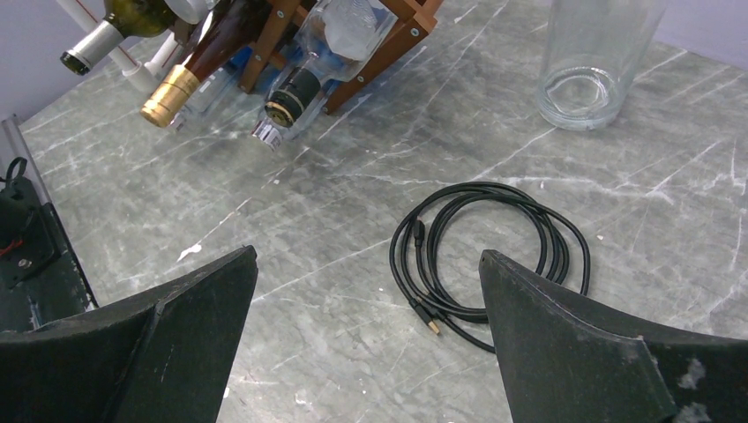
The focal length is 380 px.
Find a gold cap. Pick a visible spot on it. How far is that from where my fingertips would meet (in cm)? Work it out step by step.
Where the fingertips would meet: at (366, 258), depth: about 14.9 cm
Gold cap: at (180, 84), depth: about 39.1 cm
Ahead = object depth - fingertip depth = 39.1 - 14.9 = 24.2 cm
Right of the fingertips: about -20.1 cm
Down from the fingertips: about -14.8 cm
Total distance = sqrt(ahead^2 + right^2 + down^2) = sqrt(24.2^2 + (-20.1)^2 + (-14.8)^2) = 34.8 cm
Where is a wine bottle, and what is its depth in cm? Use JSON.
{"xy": [237, 18], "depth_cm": 41.2}
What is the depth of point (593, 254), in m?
0.360
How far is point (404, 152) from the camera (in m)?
0.466
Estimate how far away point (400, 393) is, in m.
0.337
